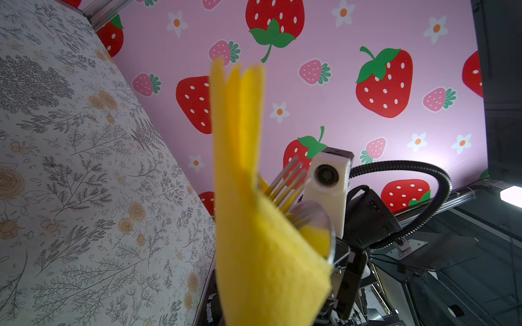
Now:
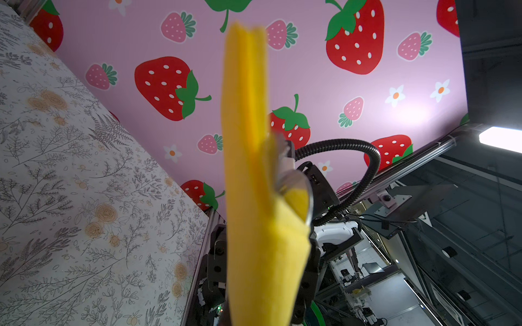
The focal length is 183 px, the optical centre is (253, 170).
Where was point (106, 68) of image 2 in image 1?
[153, 78]
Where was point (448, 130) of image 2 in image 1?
[467, 182]
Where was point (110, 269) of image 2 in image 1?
[134, 268]
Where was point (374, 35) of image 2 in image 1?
[402, 84]
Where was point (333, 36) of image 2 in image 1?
[364, 80]
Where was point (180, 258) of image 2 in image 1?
[193, 268]
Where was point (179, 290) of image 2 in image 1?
[189, 302]
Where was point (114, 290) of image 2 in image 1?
[135, 289]
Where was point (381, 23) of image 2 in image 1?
[409, 75]
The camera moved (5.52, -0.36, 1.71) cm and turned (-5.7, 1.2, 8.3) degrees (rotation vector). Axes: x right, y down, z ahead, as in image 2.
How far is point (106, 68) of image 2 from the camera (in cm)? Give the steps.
In image 1: (153, 78)
Lens distortion: small, but non-square pixels can throw off triangulation
Estimated depth ≈ 53.5 cm
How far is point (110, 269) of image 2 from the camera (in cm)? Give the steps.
In image 1: (134, 268)
Lens distortion: small, but non-square pixels can throw off triangulation
Estimated depth ≈ 31.7 cm
